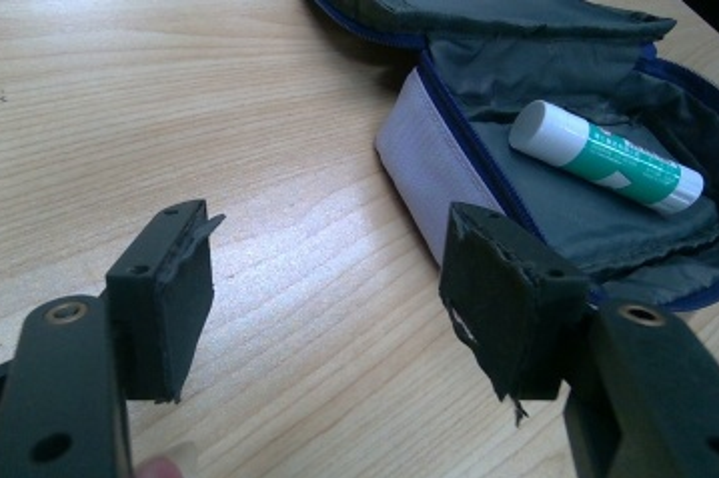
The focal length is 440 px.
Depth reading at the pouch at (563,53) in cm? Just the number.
23.1
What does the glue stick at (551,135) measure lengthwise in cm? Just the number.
9.9
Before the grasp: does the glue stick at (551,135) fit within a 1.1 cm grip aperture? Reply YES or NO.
NO.
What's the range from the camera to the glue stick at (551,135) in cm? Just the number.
20.5
